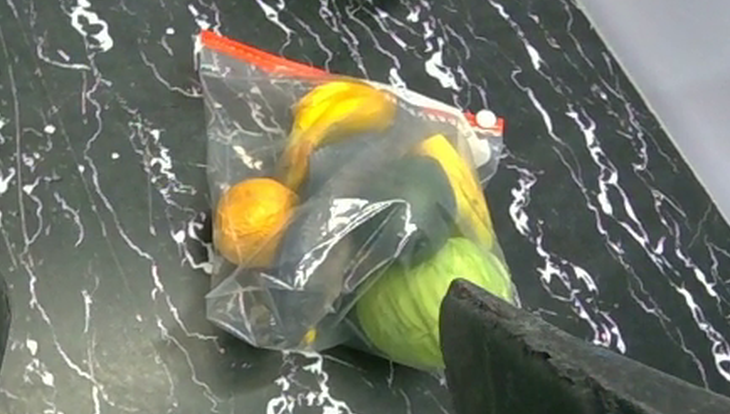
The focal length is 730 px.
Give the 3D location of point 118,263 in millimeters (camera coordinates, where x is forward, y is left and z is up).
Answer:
(462, 163, -38)

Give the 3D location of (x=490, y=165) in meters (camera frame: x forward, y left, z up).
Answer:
(0.605, -0.096, 0.033)

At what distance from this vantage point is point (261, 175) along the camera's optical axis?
0.507 m

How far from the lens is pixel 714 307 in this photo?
0.728 m

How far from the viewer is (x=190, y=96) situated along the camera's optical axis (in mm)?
544

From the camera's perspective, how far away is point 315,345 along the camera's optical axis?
0.486 metres

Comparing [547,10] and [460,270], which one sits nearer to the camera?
[460,270]

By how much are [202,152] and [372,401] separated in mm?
215

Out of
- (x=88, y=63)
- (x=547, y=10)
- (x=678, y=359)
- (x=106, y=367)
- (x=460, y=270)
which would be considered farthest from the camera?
(x=547, y=10)

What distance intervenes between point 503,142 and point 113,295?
15.16 inches

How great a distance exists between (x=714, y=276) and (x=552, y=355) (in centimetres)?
70.8

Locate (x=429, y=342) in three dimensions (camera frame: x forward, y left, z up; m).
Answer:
(0.470, -0.038, -0.084)

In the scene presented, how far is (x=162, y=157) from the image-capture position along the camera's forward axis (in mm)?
511

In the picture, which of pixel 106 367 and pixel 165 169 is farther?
pixel 165 169

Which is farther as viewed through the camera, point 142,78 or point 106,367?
point 142,78

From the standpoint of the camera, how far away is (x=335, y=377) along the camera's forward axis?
0.508 m

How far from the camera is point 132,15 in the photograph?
549 mm

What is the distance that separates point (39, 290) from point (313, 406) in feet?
0.642

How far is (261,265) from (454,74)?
0.336 metres

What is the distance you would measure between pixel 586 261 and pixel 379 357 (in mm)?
235

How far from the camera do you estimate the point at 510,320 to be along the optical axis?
118 millimetres

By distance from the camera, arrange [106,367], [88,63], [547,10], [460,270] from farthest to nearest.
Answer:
1. [547,10]
2. [88,63]
3. [460,270]
4. [106,367]

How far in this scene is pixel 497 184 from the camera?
66.1 cm
